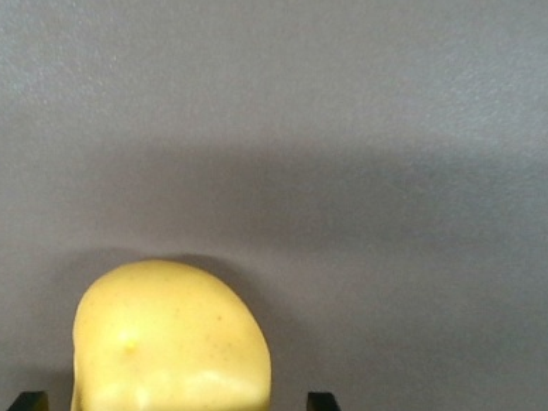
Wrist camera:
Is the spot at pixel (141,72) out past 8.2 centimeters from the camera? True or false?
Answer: True
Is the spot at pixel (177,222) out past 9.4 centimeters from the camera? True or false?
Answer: True
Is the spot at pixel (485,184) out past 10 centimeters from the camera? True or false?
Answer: True
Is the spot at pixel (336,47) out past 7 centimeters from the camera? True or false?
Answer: True
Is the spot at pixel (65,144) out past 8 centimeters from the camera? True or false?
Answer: True
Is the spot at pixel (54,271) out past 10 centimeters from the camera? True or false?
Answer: True
